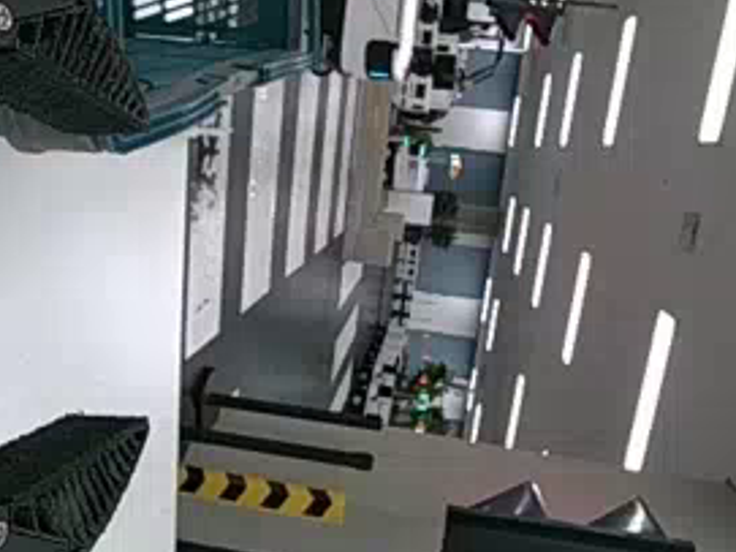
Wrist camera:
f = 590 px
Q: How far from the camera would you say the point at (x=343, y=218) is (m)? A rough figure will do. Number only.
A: 6.4
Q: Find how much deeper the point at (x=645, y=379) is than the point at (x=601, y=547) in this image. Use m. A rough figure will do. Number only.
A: 2.5
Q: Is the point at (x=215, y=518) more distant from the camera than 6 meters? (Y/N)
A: N
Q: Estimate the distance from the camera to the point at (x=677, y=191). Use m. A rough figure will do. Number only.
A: 4.2
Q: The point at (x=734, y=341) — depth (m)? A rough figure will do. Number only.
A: 3.2
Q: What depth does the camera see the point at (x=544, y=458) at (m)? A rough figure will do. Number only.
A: 3.1
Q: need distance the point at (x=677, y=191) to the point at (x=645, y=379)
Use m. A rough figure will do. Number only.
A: 1.4
